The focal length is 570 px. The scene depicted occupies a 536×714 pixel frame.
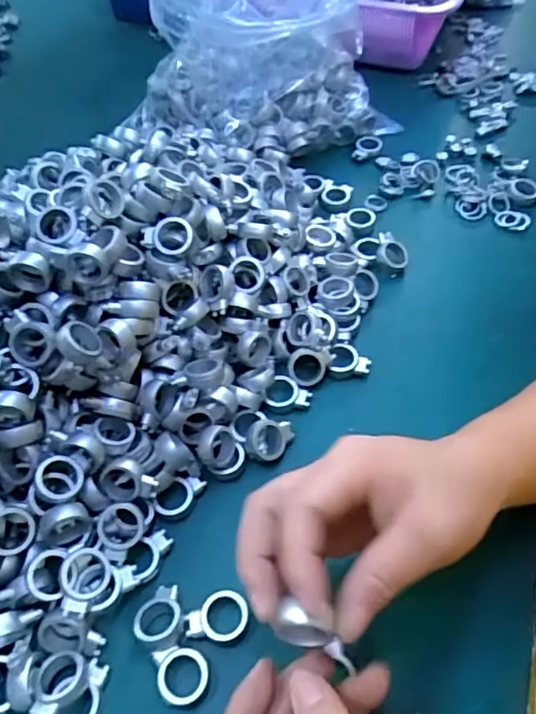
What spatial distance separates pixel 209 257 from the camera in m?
0.402

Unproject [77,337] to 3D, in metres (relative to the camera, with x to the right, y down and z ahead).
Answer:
(-0.114, -0.012, 0.343)

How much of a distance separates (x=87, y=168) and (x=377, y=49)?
14.13 inches

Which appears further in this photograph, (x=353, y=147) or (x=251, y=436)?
(x=353, y=147)

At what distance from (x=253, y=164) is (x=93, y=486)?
0.283m

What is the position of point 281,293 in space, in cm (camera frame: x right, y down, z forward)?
(1.0, -4.7, 42.2)

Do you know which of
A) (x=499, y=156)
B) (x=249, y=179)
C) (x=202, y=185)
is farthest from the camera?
(x=499, y=156)

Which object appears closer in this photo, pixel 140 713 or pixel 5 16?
pixel 140 713

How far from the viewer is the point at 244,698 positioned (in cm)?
24.7

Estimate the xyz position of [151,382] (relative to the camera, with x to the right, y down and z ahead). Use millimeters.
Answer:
(-75, 17, 367)

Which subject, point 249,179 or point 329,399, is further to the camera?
point 249,179

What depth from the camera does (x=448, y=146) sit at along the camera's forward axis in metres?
0.550

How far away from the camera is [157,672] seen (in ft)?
0.993

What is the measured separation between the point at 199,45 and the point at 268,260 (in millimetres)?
209

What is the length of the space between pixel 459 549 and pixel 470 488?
2.7 cm

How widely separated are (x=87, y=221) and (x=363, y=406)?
22.0 cm

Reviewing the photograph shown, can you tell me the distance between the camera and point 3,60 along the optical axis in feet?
2.329

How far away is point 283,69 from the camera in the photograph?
537mm

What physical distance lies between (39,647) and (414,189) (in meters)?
0.457

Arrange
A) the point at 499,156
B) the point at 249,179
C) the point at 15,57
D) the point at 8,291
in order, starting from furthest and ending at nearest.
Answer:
1. the point at 15,57
2. the point at 499,156
3. the point at 249,179
4. the point at 8,291

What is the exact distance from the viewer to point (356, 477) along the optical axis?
244 millimetres

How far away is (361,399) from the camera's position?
40.4 cm

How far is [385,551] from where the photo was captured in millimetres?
242
